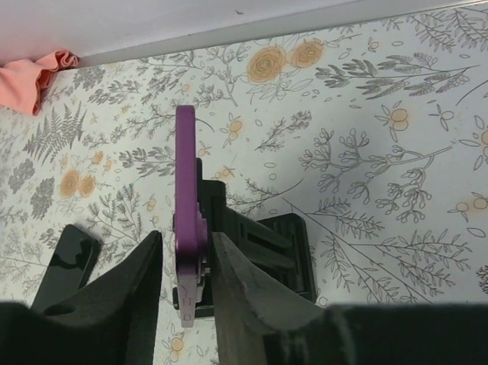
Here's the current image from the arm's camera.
Which way should I jog the tool to line it up with the black phone, left or right? left
How far does the arm still need to advance before the fingertips are even with the black phone? Report lengths in cm. 13.3 cm
